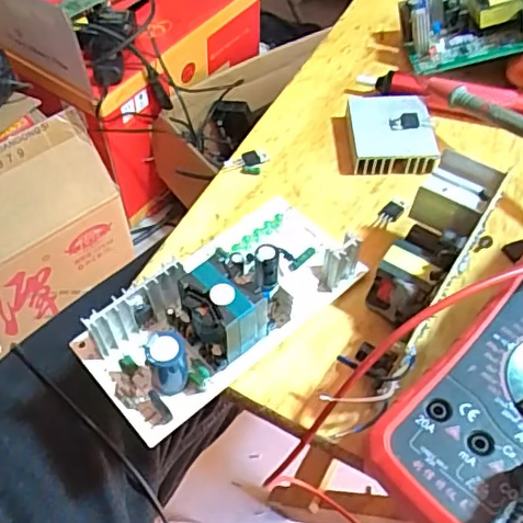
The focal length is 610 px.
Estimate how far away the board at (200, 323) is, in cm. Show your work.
Edge pixels: (129, 422), (356, 239)
True size ≈ 14.7 cm
Size in the image = sqrt((356 - 129)^2 + (422 - 239)^2) = 292 px
Distance from the camera = focal length * true size / size in the image = 610 * 14.7 / 292 = 30.7 cm
